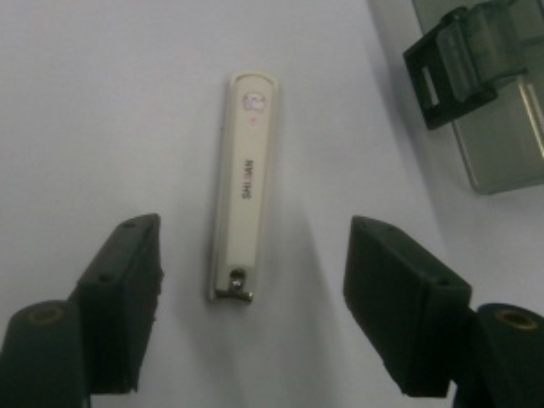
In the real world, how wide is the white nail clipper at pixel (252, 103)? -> 1.3 cm
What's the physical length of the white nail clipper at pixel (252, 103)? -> 7.1 cm
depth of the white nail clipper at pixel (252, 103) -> 12.3 cm
